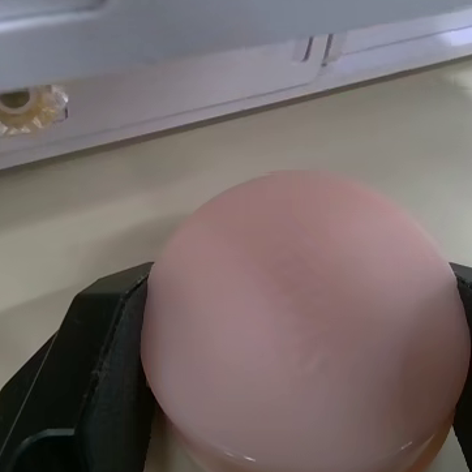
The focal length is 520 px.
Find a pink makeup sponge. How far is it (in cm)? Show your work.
Position in the image: (307, 346)
Edges: (171, 421), (447, 264)
Size in pixels = √((447 - 171)² + (421 - 264)²) = 318 px
Physical size ≈ 5.2 cm
Distance = focal length × physical size / size in pixels = 520 × 5.2 / 318 = 8.5 cm
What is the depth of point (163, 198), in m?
0.12
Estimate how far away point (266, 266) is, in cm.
8.7
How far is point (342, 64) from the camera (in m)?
0.15
